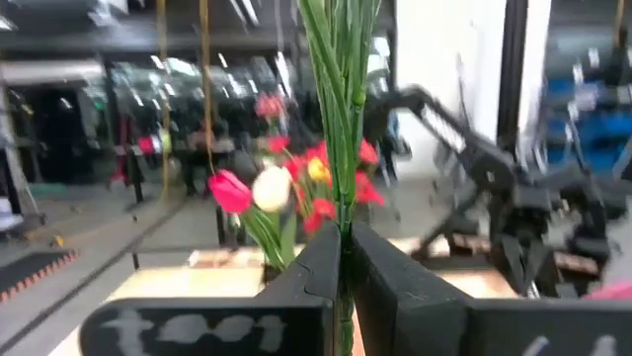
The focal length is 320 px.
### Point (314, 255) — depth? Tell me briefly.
Roughly 0.08 m.

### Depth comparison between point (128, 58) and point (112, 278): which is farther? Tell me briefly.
Point (128, 58) is the farther one.

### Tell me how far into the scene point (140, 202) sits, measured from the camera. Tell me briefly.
Its depth is about 4.25 m.

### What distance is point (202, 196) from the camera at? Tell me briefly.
Its depth is about 4.50 m.

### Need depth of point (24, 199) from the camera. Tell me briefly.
It's about 3.65 m away.

